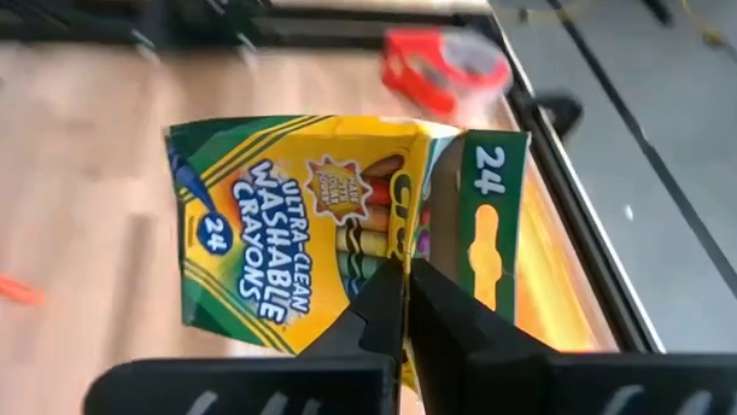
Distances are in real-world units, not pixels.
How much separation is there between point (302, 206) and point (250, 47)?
406 millimetres

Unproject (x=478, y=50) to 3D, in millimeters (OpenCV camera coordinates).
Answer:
(124, -178, 440)

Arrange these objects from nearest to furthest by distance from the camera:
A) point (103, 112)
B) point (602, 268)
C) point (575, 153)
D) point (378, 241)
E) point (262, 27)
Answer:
point (378, 241), point (602, 268), point (103, 112), point (262, 27), point (575, 153)

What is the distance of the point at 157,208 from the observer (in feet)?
1.119

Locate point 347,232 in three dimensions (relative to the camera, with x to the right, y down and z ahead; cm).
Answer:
(-0.6, 0.7, 11.7)

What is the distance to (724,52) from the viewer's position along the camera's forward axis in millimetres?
2247

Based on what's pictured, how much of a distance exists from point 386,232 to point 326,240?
0.020 metres

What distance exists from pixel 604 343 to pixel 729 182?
1.922m

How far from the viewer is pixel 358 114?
0.433m

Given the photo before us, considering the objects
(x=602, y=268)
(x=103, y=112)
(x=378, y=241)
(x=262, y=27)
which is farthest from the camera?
(x=262, y=27)

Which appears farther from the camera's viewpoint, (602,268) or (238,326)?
(602,268)

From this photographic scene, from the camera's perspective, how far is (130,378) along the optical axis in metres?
0.034

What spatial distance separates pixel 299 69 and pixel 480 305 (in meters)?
0.436

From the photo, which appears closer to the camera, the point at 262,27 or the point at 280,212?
the point at 280,212

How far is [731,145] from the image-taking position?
1.807 metres

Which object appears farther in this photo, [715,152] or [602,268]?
[715,152]

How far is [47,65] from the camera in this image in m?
0.408

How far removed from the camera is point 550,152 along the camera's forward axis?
0.422 metres

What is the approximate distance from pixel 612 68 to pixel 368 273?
2.400 meters

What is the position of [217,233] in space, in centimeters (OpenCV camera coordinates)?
(-5.0, 0.9, 13.0)

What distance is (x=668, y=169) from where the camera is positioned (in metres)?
1.659

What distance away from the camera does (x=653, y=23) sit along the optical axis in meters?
2.323

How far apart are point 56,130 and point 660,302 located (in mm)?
1643
